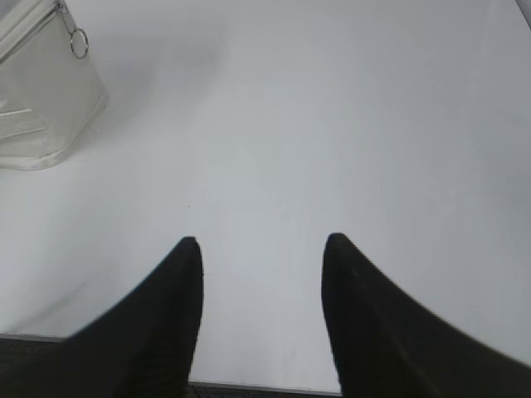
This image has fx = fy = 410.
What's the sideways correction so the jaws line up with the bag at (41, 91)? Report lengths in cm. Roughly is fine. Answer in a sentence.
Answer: The lateral shift required before the jaws line up with the bag at (41, 91) is 21 cm left.
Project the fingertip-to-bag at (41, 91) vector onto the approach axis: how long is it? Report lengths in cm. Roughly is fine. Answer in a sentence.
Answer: The approach depth from the fingertips to the bag at (41, 91) is about 30 cm.
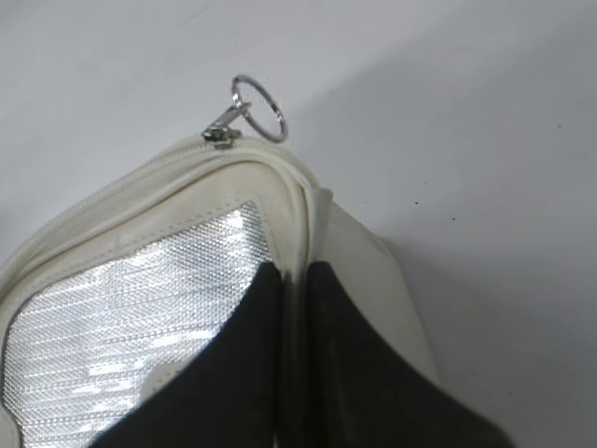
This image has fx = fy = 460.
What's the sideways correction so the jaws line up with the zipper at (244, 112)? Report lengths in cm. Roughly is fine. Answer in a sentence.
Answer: The lateral shift required before the jaws line up with the zipper at (244, 112) is 3 cm left.
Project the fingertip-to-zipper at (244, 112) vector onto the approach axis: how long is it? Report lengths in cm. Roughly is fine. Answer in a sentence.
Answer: The approach depth from the fingertips to the zipper at (244, 112) is about 20 cm.
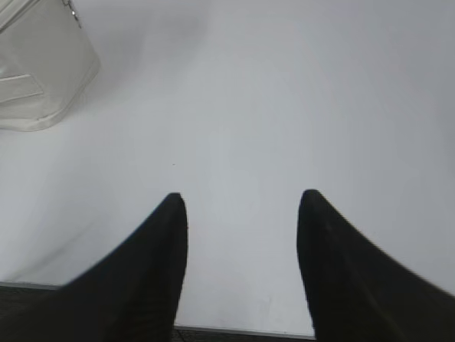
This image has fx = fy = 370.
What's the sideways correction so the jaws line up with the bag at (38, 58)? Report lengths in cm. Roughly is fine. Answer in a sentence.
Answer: The lateral shift required before the jaws line up with the bag at (38, 58) is 21 cm left.
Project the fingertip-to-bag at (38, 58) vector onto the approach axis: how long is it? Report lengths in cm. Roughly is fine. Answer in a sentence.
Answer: The approach depth from the fingertips to the bag at (38, 58) is about 30 cm.
